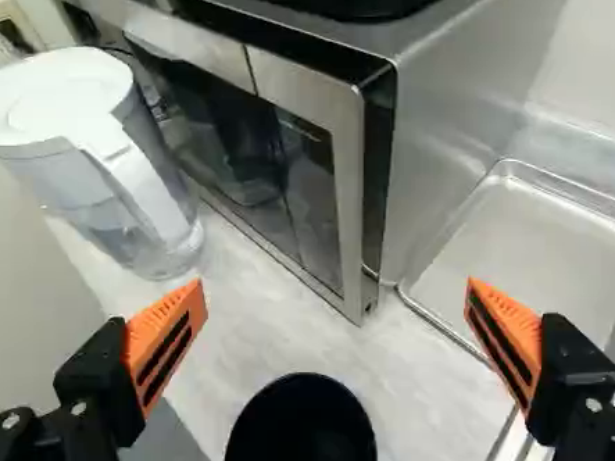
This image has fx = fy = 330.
How far is pixel [299, 367] beyond pixel [193, 324] as seen from the camera?
219 mm.
Give the depth of pixel [485, 35] relative to the camera.
219 mm.
Range to pixel [564, 215]?
464 mm.
